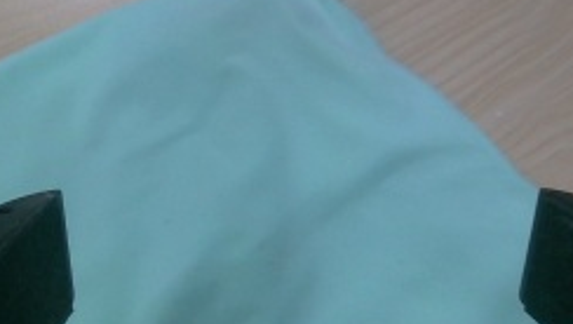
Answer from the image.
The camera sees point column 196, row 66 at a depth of 18.6 centimeters.
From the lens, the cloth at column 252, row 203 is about 16.4 centimeters away.
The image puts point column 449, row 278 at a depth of 15.6 centimeters.
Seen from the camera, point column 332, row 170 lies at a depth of 17.2 centimeters.
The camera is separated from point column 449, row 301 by 15.3 centimeters.
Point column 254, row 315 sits 14.7 centimeters from the camera.
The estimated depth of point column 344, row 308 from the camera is 15.2 centimeters.
